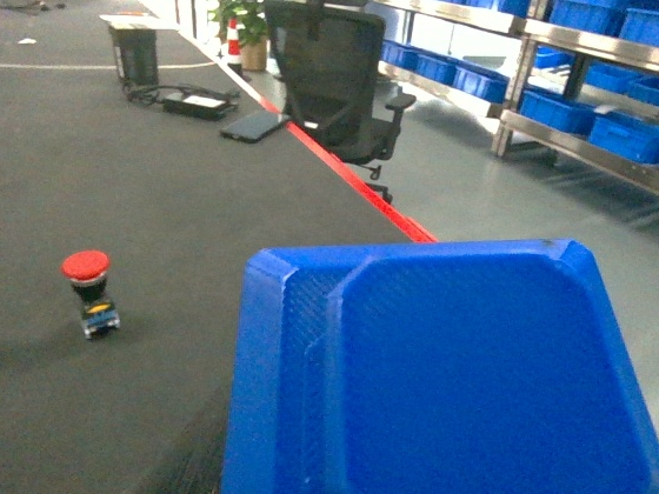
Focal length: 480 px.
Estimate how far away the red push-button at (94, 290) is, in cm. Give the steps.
True span ~ 8.1 cm
Endpoints: (80, 252), (108, 329)
Span in pixels = sqrt((108 - 80)**2 + (329 - 252)**2) = 82 px
Depth = focal length * true span / span in pixels = 480 * 8.1 / 82 = 47.4 cm
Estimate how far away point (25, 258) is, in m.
0.552
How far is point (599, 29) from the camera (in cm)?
252.9
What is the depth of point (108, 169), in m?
0.778
